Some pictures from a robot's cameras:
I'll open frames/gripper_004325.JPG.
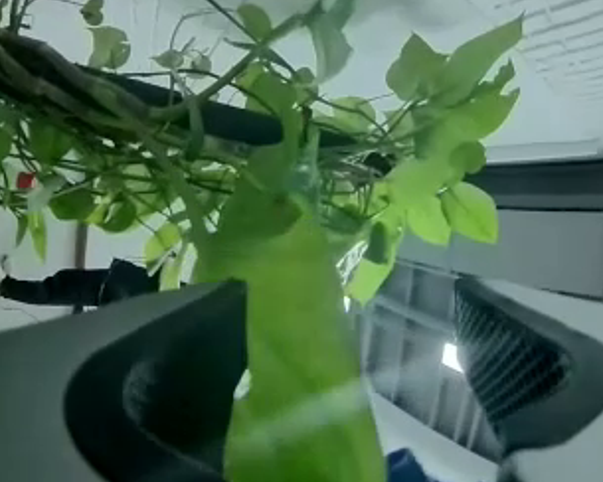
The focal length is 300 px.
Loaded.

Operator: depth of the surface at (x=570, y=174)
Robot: 173.0 centimetres
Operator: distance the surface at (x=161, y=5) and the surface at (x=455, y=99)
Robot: 77.3 centimetres
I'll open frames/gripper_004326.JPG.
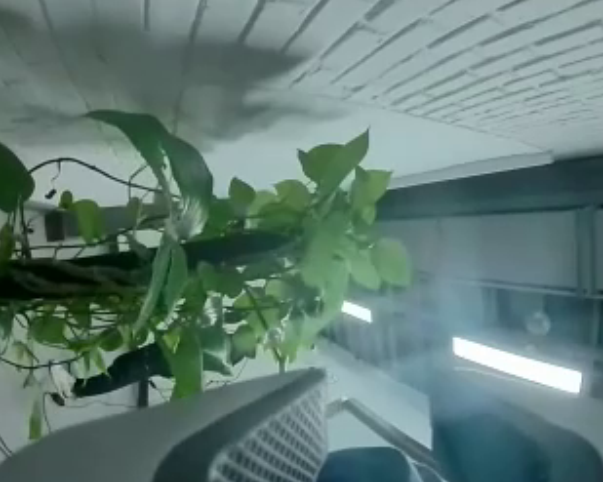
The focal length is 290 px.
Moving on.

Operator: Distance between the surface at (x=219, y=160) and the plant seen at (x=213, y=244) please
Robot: 58.1 centimetres
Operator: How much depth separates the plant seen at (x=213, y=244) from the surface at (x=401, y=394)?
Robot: 286.0 centimetres
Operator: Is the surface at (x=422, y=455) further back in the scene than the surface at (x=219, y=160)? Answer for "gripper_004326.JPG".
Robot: yes
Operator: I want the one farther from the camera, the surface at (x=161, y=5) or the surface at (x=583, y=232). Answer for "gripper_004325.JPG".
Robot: the surface at (x=583, y=232)
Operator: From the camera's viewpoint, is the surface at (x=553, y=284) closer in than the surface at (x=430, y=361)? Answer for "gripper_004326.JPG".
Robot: yes
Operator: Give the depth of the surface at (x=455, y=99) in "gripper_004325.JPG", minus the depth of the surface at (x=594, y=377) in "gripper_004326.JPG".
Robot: -120.8 centimetres
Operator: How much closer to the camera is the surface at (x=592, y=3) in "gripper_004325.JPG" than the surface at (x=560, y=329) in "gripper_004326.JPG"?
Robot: 155.6 centimetres
